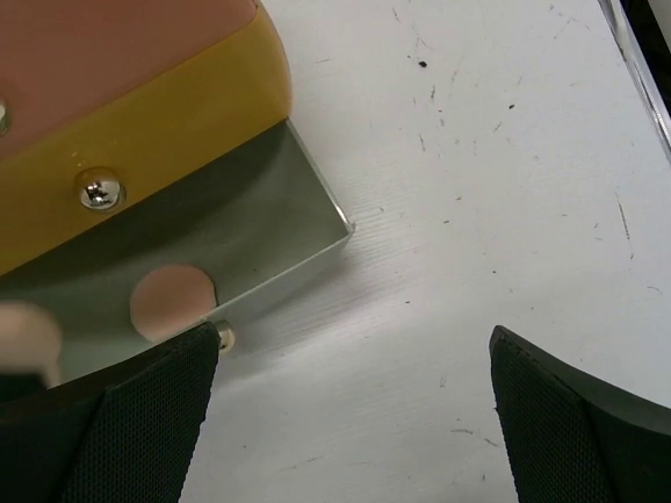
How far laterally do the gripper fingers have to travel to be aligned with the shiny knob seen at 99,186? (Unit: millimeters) left 128 mm
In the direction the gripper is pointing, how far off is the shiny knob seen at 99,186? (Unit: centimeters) approximately 9.5 cm
